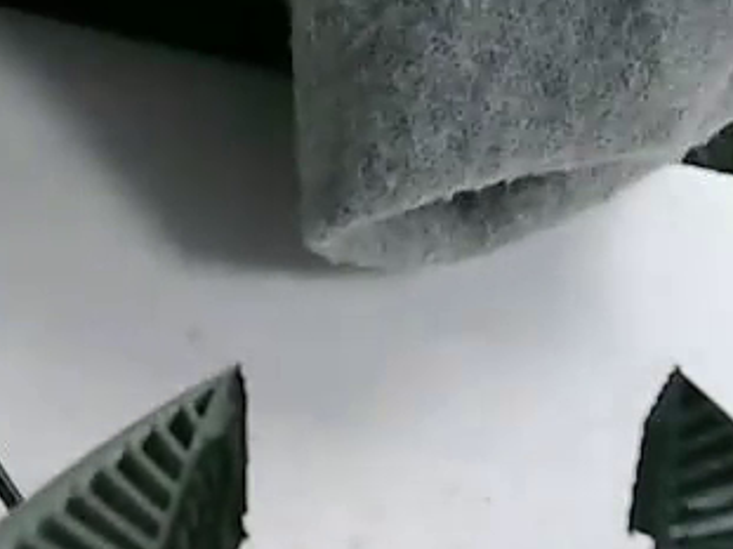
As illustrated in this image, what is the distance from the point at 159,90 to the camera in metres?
0.337

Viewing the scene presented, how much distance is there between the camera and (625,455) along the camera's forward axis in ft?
1.144

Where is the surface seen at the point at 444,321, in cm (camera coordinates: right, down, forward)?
(2.4, 1.5, 34.0)

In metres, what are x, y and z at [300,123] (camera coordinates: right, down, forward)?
(-0.020, -0.045, 0.314)

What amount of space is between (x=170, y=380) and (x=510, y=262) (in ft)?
0.449

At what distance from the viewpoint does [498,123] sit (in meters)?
0.293

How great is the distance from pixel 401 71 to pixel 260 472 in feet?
0.370

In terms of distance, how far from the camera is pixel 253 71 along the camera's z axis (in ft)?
1.210

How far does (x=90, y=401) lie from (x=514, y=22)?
0.486 feet

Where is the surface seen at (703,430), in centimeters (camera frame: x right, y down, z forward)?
(3.4, 1.5, 11.2)

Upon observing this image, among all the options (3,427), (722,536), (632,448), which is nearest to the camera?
(722,536)

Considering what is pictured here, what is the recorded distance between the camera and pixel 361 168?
0.296 metres

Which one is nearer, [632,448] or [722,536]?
[722,536]

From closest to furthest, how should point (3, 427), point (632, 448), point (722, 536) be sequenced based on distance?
point (722, 536)
point (3, 427)
point (632, 448)

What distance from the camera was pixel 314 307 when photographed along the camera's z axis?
0.317 meters

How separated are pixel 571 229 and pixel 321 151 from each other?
4.94 inches

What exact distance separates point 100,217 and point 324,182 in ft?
0.212

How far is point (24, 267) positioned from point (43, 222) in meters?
0.016

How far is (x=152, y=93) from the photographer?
1.098ft

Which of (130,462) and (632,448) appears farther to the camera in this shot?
(632,448)

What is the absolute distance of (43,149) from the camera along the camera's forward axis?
0.987ft

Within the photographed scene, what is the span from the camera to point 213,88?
1.151ft

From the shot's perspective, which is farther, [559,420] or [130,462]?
[559,420]
